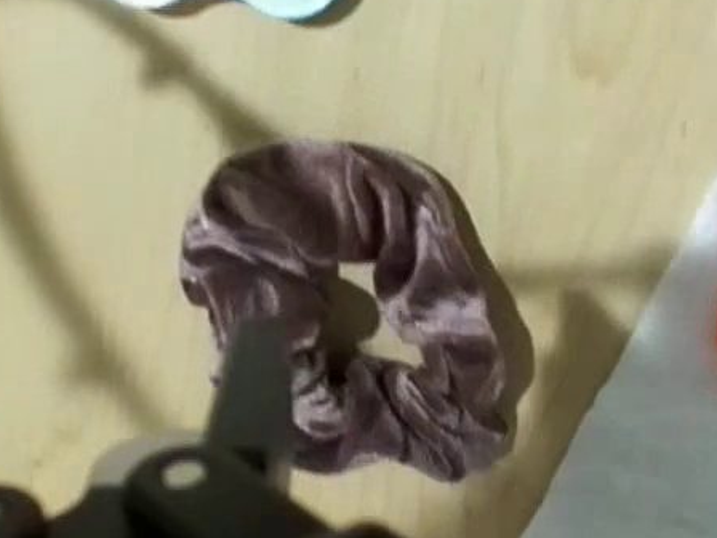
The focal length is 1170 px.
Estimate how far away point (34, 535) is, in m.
0.105
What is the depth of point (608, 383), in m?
0.342
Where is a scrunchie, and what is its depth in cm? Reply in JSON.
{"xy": [314, 204], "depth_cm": 30.9}
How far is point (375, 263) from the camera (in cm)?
32.0
